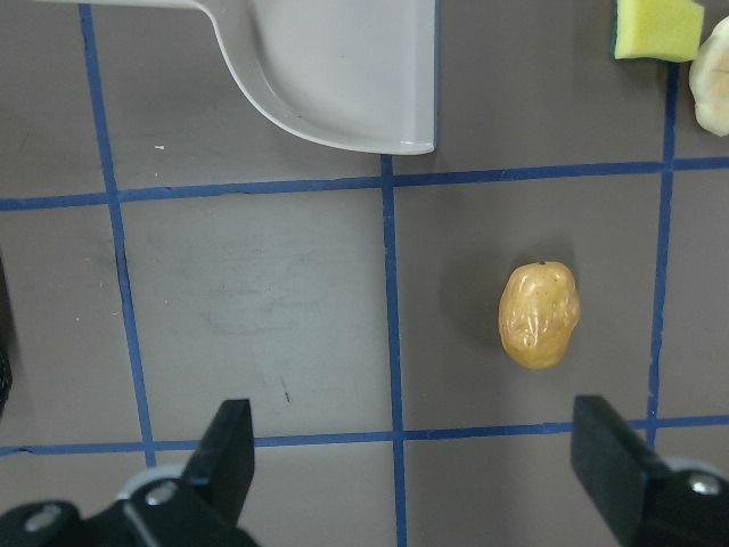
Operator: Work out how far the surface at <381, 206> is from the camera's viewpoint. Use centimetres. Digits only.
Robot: 46.0
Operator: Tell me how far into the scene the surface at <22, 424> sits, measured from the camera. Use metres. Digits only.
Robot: 0.506
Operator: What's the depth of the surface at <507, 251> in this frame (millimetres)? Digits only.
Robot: 467
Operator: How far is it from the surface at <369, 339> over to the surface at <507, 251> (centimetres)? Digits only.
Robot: 14.5
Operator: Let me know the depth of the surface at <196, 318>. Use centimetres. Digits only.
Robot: 48.3
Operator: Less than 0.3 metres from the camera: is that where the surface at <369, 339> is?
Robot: no
